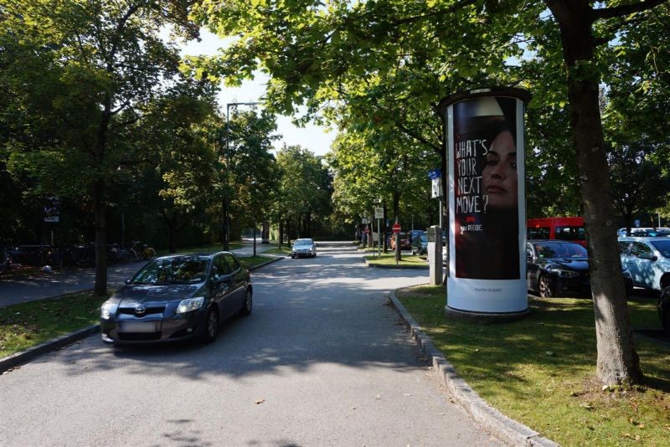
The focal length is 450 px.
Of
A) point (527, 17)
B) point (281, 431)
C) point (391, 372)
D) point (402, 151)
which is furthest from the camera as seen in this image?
point (402, 151)

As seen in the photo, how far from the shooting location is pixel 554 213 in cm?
4294

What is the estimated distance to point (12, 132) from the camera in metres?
15.4

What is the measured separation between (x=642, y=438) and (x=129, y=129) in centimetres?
1313

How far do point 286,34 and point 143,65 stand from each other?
22.8 ft

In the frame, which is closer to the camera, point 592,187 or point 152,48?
point 592,187

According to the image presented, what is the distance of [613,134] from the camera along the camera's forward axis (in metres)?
12.0

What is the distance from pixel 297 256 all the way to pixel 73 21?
24.7 metres

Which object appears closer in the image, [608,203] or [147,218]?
[608,203]

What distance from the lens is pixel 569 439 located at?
144 inches

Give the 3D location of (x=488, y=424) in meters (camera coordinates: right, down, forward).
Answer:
(1.42, 1.86, 4.14)

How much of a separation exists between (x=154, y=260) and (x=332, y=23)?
562 cm

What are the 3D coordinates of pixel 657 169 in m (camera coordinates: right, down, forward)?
(17.76, -2.97, 24.72)

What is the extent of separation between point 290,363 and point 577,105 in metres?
4.85

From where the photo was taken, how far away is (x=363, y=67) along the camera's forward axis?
6543 millimetres

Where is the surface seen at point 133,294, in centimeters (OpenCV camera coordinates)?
(-327, 115, 730)

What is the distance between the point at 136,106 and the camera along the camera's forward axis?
12367mm

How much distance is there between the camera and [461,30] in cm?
668

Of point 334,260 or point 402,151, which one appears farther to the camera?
point 334,260

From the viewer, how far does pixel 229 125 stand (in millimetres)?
24094

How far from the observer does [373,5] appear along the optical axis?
19.0ft

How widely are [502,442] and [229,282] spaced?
19.8ft

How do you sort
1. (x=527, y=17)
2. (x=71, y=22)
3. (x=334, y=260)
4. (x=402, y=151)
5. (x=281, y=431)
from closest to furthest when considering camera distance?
(x=281, y=431) → (x=527, y=17) → (x=71, y=22) → (x=402, y=151) → (x=334, y=260)
